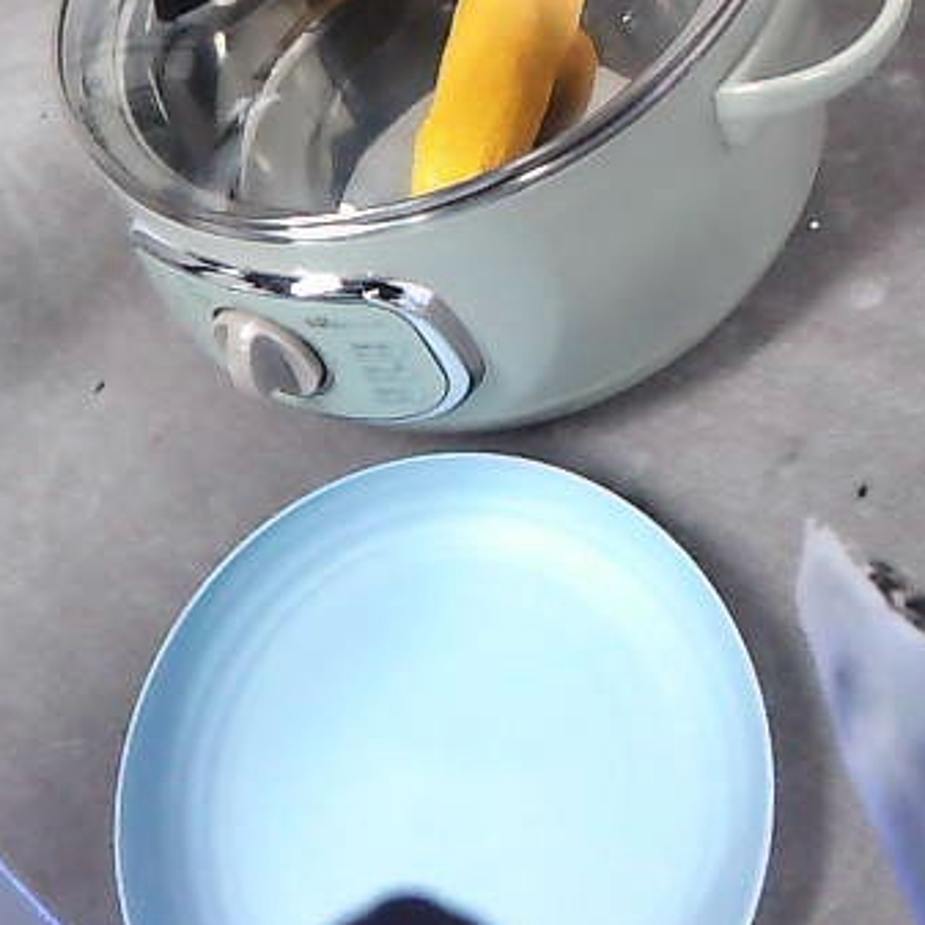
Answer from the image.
Input: With the camera held level facing north, which way from centre lies the lid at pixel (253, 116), east or west?
Output: west
Input: Would the NumPy slice img[:, img.shape[1] // 2:] include the lid?
Output: no
